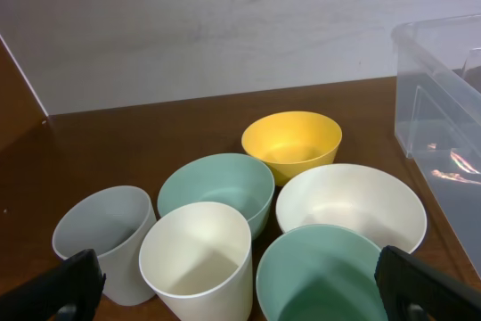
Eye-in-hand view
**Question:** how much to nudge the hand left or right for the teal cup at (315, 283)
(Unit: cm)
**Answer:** 5.5 cm to the right.

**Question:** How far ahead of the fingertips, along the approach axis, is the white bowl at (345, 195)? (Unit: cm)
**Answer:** About 18.0 cm.

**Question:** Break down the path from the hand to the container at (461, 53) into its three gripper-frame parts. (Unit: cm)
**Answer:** 26.4 cm to the right; 3.7 cm up; 29.7 cm forward.

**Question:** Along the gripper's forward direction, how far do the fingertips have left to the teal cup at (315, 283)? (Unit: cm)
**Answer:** About 8.1 cm.

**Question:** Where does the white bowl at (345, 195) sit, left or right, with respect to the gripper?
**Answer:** Right.

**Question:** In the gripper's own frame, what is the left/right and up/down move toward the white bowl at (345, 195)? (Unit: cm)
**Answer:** 10.5 cm to the right; 8.9 cm down.

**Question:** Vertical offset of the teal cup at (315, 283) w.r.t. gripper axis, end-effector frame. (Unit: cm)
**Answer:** 10.2 cm down.

